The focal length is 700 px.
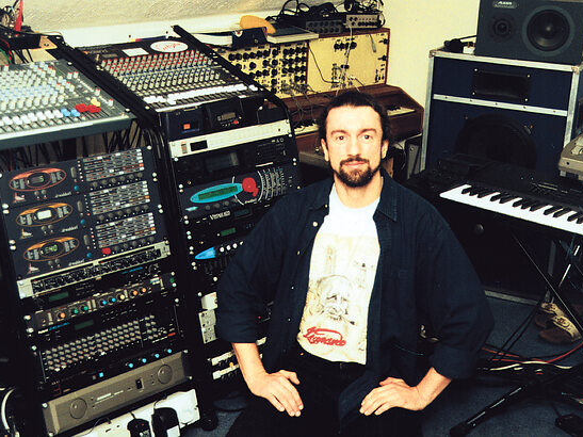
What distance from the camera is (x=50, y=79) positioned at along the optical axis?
248 centimetres

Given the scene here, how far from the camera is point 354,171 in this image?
194 cm

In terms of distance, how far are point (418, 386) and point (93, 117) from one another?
134cm

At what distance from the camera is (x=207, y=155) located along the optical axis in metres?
2.52

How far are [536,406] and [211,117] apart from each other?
167 cm

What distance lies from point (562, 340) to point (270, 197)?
1.50 metres

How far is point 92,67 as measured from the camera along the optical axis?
8.51 feet

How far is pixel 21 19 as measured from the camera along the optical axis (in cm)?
268

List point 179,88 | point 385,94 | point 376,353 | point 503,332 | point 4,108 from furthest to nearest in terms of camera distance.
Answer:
1. point 385,94
2. point 503,332
3. point 179,88
4. point 4,108
5. point 376,353

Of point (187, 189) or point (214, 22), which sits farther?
point (214, 22)

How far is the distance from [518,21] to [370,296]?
1.90 meters

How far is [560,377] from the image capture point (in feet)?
8.38

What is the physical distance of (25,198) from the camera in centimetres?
214

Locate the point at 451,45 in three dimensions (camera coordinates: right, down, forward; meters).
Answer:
(0.81, -0.88, 3.51)

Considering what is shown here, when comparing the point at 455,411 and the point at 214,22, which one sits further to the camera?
the point at 214,22

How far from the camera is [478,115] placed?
3478 millimetres

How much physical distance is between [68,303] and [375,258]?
1025 millimetres

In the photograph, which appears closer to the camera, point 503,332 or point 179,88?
point 179,88

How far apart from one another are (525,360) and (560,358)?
16cm

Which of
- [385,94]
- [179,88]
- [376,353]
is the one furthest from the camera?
[385,94]

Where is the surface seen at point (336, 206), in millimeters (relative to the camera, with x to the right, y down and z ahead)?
(131, -36, 2029)

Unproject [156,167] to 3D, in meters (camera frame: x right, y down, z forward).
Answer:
(-0.47, -0.18, 2.42)

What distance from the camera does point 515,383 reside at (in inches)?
111
